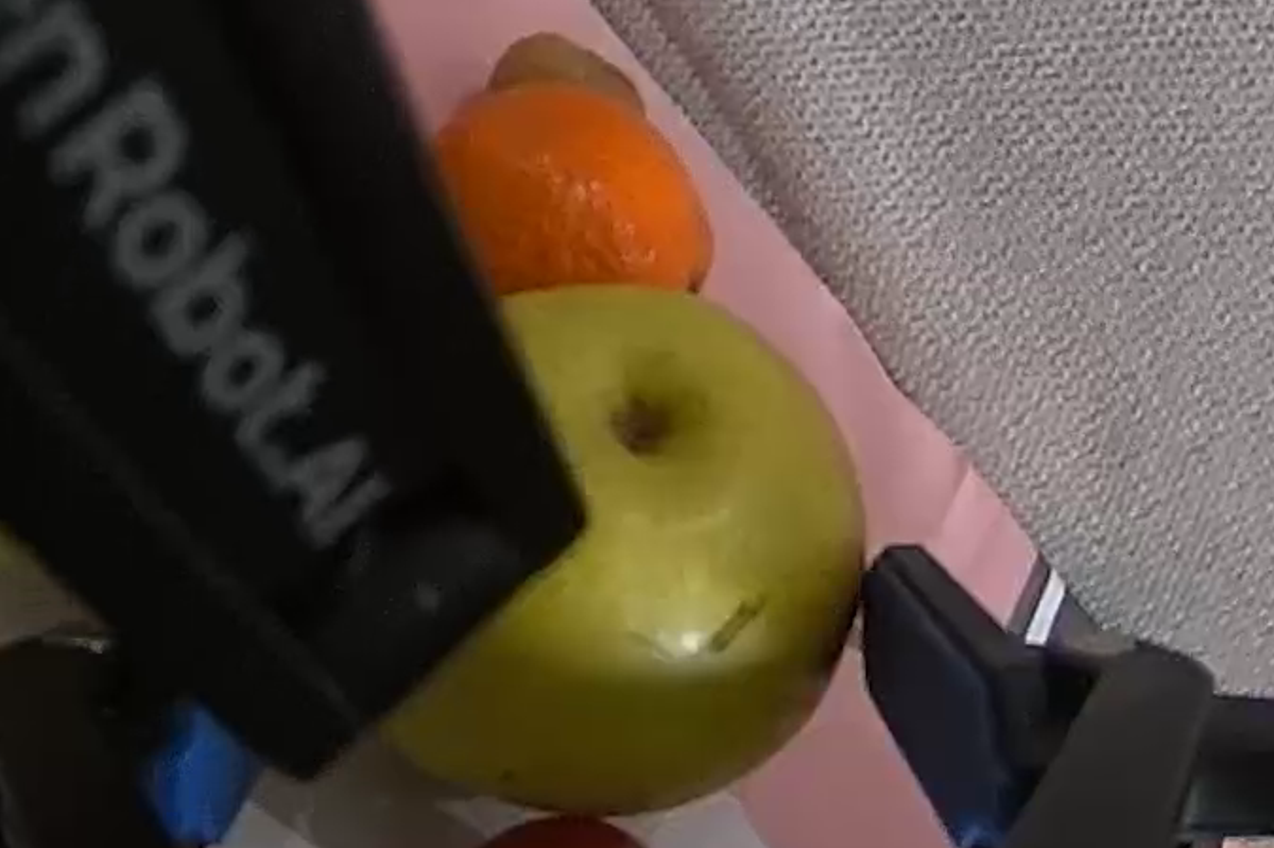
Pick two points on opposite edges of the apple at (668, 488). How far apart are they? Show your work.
True span ≈ 5.3 cm
Edge pixels: (579, 811), (719, 309)
Span in pixels = sqrt((719 - 579)^2 + (811 - 309)^2) = 521 px
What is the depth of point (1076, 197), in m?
0.272
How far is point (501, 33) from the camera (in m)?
0.254
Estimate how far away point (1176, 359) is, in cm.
27.1
